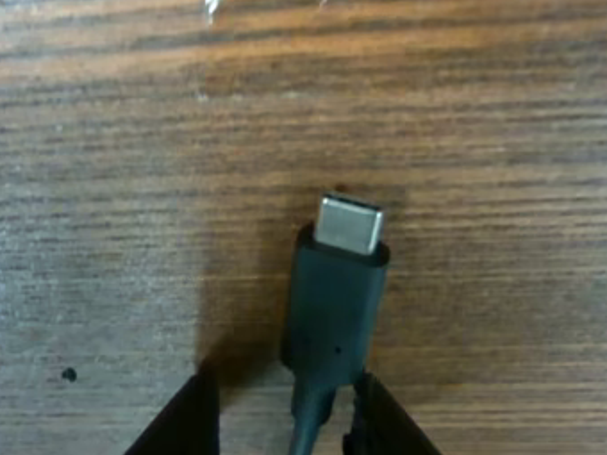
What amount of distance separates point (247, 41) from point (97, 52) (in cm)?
1.8

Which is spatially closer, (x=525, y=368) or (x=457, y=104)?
(x=457, y=104)

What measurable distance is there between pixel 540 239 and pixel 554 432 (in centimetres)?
4.1

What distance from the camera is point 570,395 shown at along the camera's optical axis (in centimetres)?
9.8

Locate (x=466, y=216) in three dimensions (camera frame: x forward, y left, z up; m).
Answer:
(0.079, -0.022, 0.002)

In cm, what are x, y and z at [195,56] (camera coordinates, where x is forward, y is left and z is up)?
(6.7, 1.3, 2.0)

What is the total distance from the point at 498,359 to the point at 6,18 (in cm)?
8.5

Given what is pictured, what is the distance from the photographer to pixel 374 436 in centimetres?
7.6

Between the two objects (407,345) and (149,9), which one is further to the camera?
(407,345)

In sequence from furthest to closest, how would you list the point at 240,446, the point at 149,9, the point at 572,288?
the point at 240,446 > the point at 572,288 > the point at 149,9

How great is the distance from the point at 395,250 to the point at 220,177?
0.087 ft

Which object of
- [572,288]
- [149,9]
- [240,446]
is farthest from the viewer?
[240,446]

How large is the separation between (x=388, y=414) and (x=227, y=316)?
0.091ft

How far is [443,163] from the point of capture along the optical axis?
2.94 inches

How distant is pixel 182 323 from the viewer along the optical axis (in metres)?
0.09

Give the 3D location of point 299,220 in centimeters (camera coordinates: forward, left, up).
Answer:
(8.0, 0.1, 0.1)

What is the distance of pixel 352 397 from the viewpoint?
0.10m

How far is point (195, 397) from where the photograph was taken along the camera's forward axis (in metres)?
0.08

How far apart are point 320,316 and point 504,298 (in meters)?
0.03

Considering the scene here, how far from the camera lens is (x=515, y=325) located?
0.293ft

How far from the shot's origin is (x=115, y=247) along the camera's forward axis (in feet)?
0.27

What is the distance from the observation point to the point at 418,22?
6.5cm

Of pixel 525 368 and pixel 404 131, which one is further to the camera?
pixel 525 368
